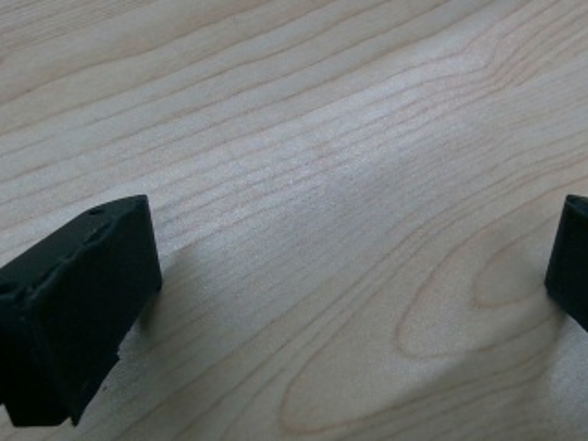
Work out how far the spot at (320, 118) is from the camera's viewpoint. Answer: 4.5 in
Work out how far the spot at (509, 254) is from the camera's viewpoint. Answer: 3.8 in
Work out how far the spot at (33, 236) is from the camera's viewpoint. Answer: 4.2 in
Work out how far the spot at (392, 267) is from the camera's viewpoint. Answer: 3.8 in
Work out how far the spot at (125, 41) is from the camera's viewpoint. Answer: 5.1 in
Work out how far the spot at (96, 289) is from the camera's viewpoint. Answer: 2.8 in
